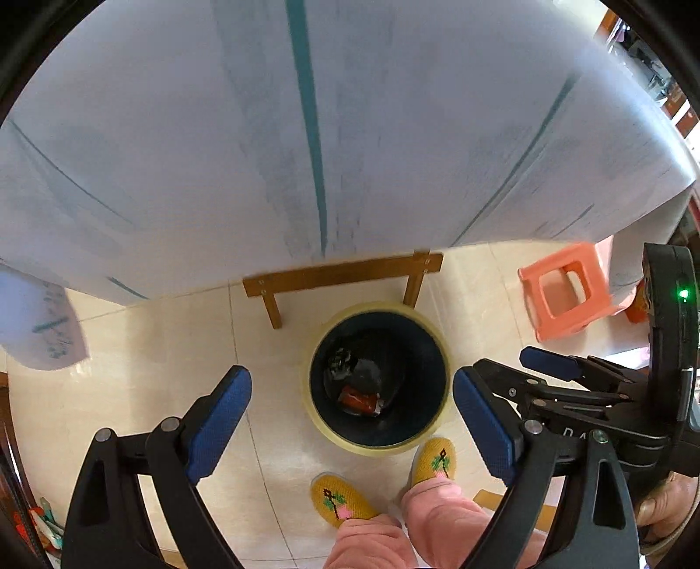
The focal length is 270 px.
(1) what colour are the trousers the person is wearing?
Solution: pink
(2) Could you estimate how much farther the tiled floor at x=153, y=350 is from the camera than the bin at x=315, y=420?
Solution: Around 22.5 cm.
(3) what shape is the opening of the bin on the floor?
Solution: round
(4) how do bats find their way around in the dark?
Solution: most of them make high-pitched sounds and listen for the echoes.
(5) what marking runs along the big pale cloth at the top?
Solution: it has thin green stripes running down it.
